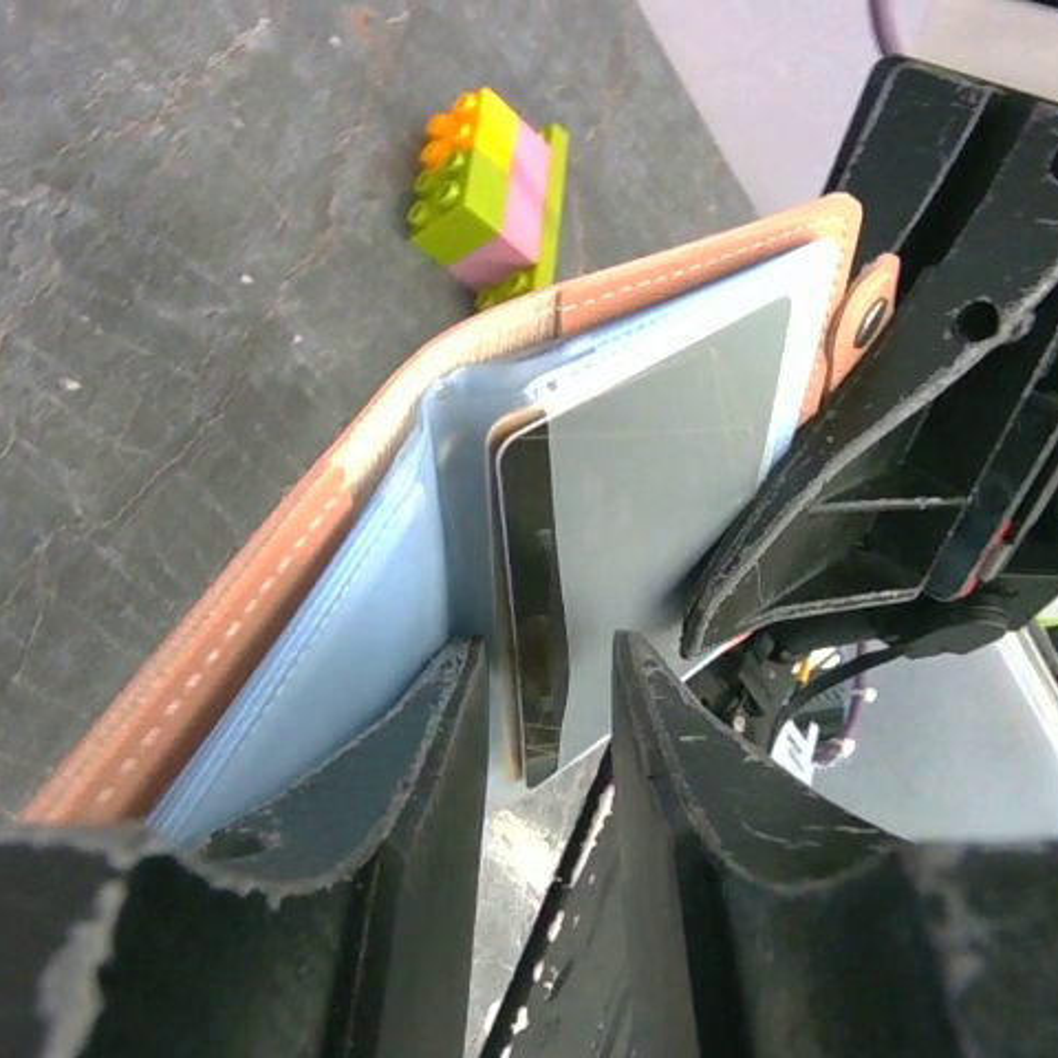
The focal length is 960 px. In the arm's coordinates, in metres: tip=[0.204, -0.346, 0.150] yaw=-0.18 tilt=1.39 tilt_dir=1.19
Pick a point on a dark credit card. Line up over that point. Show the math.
Dark credit card: at (532, 607)
Spot straight below the gripper: (547, 650)
Error right in the image ≈ -0.013 m
Error up in the image ≈ 0.001 m
Image right, in the arm's axes = (cos(yaw), sin(yaw)) = (cos(-0.18), sin(-0.18)) = (0.984, -0.179)
Image up, in the arm's axes = (-sin(yaw), cos(yaw)) = (0.179, 0.984)
Move = error right * image right + error up * image up = -0.013 * (0.984, -0.179) + 0.001 * (0.179, 0.984) = (-0.013, 0.003) m
Target = tip + move = (0.204, -0.346) + (-0.013, 0.003) = (0.191, -0.343) m
Length of the move = sqrt((-0.013)^2 + 0.003^2) = 0.013 m
Already lined up (within 0.02 m)? 0.013 < 0.02, so yes
